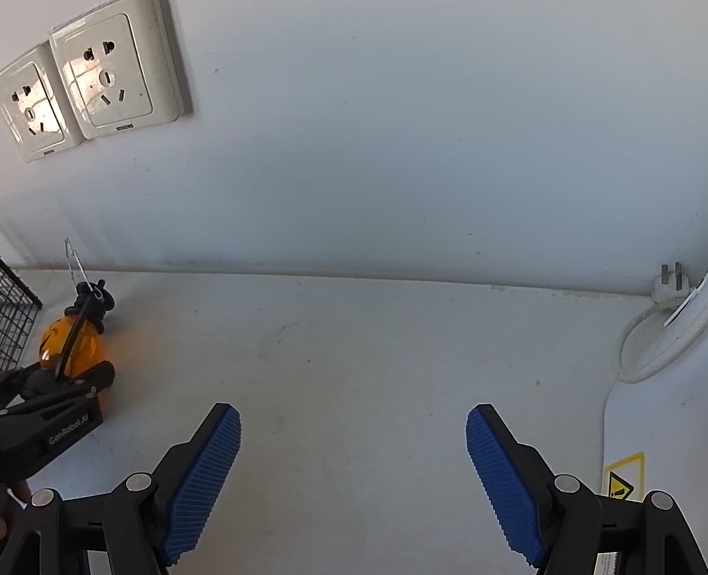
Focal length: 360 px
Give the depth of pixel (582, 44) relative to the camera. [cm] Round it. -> Approximately 12 centimetres
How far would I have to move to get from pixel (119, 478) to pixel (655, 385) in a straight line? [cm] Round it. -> Approximately 33 centimetres
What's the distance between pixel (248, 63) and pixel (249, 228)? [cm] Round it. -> Approximately 12 centimetres
